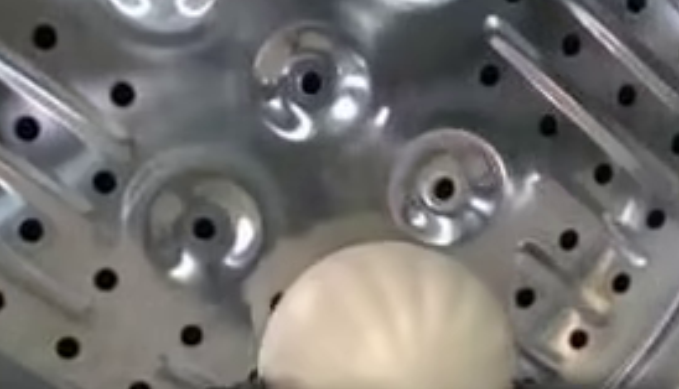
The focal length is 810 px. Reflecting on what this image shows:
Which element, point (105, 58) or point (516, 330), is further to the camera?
point (516, 330)

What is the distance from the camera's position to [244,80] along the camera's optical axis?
0.230m

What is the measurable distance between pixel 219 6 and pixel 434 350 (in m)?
0.112

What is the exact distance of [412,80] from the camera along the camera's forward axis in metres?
0.238

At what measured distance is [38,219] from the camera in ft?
0.752

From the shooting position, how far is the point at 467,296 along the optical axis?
0.230 metres

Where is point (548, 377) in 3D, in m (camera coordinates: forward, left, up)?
(0.262, -0.068, -0.060)

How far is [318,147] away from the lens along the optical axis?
23.7 cm

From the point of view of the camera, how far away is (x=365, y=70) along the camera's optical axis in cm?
23.5

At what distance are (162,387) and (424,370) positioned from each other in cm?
8.0

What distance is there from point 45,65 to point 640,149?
0.179 meters

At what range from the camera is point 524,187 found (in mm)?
250

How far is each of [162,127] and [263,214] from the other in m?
0.038

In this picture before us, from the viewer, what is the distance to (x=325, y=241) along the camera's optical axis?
243mm

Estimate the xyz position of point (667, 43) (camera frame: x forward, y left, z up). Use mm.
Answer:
(251, -102, 47)

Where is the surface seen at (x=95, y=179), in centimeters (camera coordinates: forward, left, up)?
(23.0, 6.9, 0.4)

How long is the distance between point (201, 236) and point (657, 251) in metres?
0.144

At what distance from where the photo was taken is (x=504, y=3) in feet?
0.782
